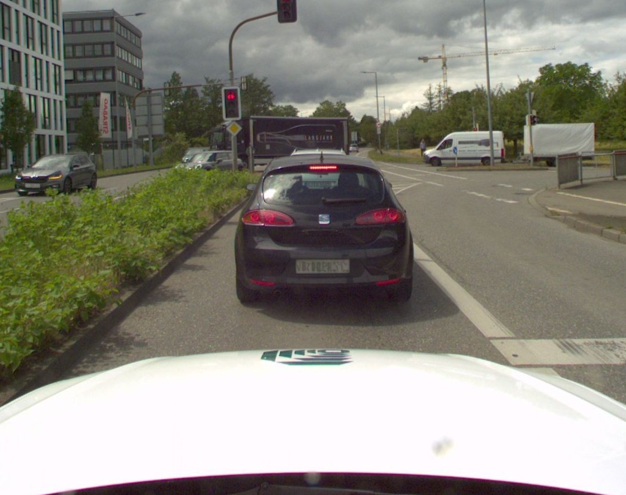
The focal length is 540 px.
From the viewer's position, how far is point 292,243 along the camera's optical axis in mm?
4908

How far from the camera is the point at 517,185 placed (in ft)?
62.7

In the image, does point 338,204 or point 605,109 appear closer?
point 338,204

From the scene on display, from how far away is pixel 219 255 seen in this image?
787 cm

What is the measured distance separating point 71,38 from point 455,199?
6953 centimetres

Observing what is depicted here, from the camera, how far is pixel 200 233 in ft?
29.3

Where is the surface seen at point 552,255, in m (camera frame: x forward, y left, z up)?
(7.66, -3.26, -0.06)

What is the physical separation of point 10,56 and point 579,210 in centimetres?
4647

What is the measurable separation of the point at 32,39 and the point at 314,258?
5193cm

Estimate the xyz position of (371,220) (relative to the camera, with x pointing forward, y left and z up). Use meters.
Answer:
(5.04, -0.53, 0.26)

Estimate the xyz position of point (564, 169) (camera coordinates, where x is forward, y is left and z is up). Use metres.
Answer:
(17.02, -7.84, 2.44)

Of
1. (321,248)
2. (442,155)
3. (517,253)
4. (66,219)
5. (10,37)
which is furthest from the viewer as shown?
(10,37)

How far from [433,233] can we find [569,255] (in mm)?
2516

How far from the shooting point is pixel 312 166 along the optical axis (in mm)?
5242

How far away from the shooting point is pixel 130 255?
18.5ft

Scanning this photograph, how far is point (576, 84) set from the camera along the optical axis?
198 ft

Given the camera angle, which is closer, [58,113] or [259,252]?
[259,252]

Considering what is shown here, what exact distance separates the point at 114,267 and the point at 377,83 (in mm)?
63412

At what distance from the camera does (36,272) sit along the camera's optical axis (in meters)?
5.12

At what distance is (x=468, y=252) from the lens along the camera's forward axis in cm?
794

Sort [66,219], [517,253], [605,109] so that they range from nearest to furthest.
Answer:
1. [66,219]
2. [517,253]
3. [605,109]

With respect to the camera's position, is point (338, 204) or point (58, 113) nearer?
point (338, 204)

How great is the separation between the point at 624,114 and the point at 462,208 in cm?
4228
